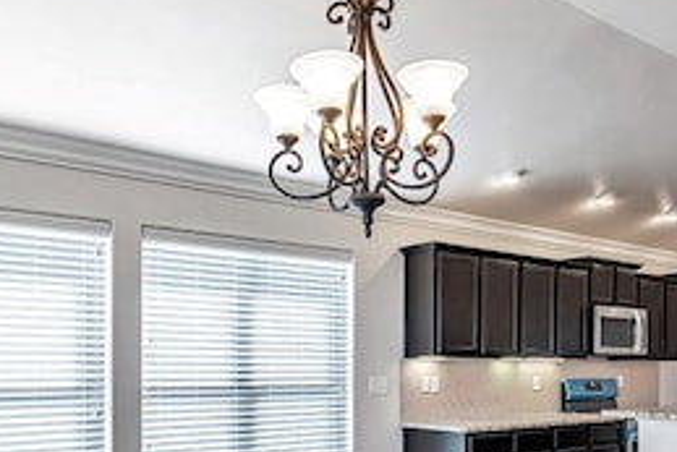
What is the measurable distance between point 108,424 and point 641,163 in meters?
3.85

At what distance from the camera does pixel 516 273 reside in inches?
229

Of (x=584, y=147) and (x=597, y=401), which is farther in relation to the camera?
(x=597, y=401)

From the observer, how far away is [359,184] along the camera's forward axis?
2.27 meters

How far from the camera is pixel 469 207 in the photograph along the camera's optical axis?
5.79 m

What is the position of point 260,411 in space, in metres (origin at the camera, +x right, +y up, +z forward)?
(-0.49, -1.16, 4.70)

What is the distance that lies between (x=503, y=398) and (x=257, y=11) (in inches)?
154

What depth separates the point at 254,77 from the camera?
374 cm

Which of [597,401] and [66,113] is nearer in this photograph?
[66,113]

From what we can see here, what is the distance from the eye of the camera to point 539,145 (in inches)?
191

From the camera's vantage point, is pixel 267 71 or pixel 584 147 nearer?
pixel 267 71

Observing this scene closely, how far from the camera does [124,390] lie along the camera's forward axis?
413 centimetres

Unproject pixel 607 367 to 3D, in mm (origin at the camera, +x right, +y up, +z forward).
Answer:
(2480, -1314, 7006)

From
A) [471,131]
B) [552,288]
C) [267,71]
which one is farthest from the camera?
[552,288]

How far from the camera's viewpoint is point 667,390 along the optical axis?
24.6ft

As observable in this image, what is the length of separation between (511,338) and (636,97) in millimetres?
1956

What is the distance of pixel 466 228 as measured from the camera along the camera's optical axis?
602 centimetres

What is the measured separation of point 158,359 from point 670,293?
4.96 metres

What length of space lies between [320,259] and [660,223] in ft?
11.0

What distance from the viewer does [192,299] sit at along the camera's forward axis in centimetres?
451

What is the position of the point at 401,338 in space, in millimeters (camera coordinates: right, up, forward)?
(446, -812, 5445)

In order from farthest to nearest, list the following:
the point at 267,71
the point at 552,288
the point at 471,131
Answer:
the point at 552,288 → the point at 471,131 → the point at 267,71

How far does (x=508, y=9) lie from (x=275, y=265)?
83.8 inches
